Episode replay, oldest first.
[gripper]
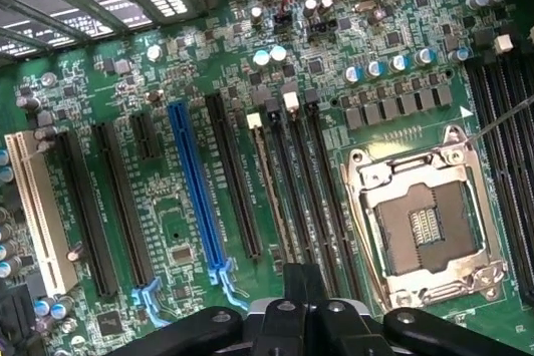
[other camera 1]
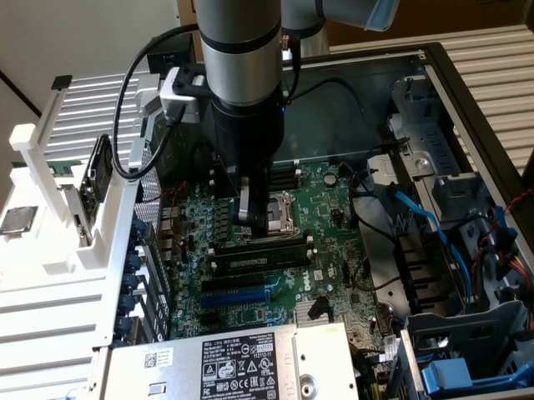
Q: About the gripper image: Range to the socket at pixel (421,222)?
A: 22.3 centimeters
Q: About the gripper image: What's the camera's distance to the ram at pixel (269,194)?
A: 21.6 centimeters
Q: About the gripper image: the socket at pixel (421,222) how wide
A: 7.7 centimeters
